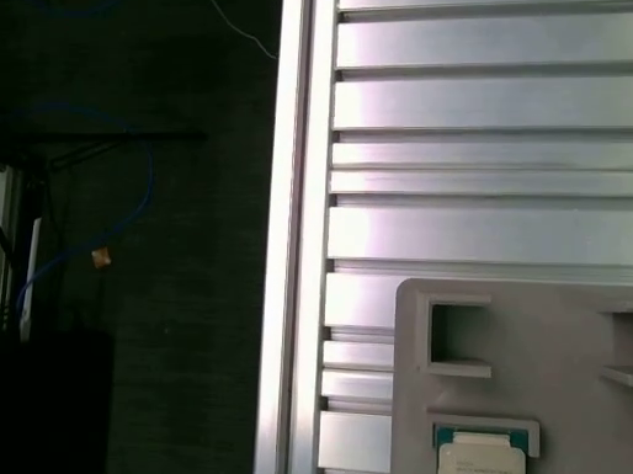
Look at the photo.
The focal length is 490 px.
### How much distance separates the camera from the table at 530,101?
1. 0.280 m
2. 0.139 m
1.

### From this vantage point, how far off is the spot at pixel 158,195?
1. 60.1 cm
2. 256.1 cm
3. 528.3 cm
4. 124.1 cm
4.

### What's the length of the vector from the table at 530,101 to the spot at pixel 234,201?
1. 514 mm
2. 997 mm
2.

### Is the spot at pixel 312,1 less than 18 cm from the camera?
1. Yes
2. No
2.

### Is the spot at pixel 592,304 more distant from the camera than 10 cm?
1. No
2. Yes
2.

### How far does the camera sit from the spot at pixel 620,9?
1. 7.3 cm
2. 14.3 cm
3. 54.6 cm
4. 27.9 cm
4.

